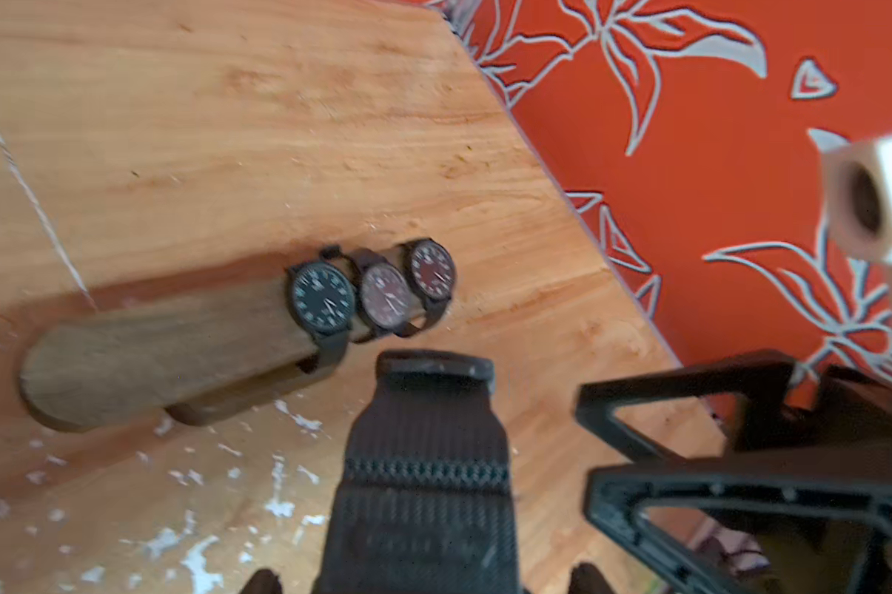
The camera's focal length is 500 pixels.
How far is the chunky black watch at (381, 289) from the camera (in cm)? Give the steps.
True size ≈ 5.0 cm
Opposite edges: (376, 253), (388, 334)
Size in pixels = √((388 - 376)² + (334 - 253)²) = 82 px
Distance = focal length · true size / size in pixels = 500 · 5.0 / 82 = 30.5 cm
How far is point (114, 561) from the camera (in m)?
0.26
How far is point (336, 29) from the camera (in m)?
0.60
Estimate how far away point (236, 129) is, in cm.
44.7
